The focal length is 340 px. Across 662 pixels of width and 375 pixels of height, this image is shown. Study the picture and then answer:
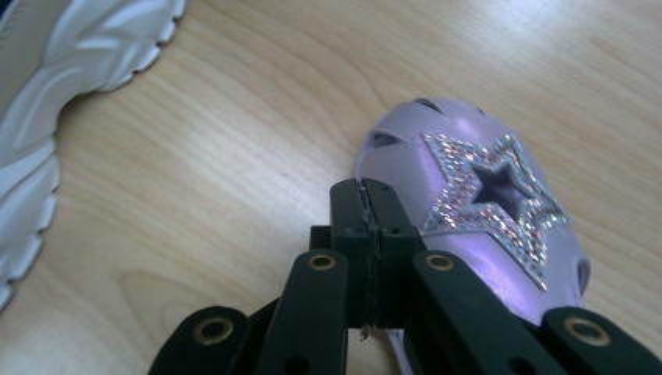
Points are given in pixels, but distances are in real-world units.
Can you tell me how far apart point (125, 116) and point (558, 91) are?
206mm

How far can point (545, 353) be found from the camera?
49 mm

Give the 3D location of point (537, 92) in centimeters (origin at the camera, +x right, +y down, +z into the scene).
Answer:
(10.5, -4.7, 17.0)

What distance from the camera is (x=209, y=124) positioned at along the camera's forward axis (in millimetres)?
146

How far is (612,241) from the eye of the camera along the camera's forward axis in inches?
5.83

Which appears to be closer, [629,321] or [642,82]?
[629,321]

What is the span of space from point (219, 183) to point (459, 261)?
10.0 centimetres

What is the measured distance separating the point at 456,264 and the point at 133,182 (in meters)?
0.125

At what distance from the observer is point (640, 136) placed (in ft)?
0.551

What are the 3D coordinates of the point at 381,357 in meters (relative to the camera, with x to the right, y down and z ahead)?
(0.018, 0.059, 0.117)

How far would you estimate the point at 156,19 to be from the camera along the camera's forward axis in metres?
0.144

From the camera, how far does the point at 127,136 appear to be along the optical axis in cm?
14.1

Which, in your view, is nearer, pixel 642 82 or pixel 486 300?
pixel 486 300

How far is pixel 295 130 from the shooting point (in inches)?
5.89

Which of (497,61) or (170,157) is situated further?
(497,61)

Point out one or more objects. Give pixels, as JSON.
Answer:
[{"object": "lilac clog", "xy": [476, 203]}]

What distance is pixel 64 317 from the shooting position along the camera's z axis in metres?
0.118

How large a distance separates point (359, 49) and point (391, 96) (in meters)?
0.030
